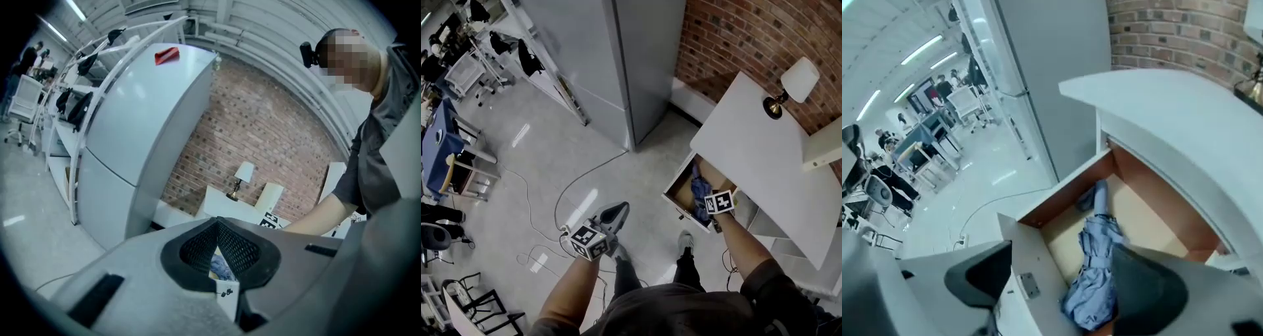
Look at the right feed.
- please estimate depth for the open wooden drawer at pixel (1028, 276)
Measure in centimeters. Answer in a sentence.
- The estimated depth of the open wooden drawer at pixel (1028, 276) from the camera is 15.8 centimeters.
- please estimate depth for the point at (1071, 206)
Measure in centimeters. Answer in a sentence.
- The estimated depth of the point at (1071, 206) from the camera is 31.4 centimeters.
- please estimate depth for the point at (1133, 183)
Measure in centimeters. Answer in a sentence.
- The estimated depth of the point at (1133, 183) from the camera is 24.7 centimeters.
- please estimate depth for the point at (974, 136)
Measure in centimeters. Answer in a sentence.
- The estimated depth of the point at (974, 136) from the camera is 224.0 centimeters.
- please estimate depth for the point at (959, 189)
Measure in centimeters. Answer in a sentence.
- The estimated depth of the point at (959, 189) from the camera is 129.7 centimeters.
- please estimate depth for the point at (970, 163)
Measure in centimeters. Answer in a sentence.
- The estimated depth of the point at (970, 163) from the camera is 159.0 centimeters.
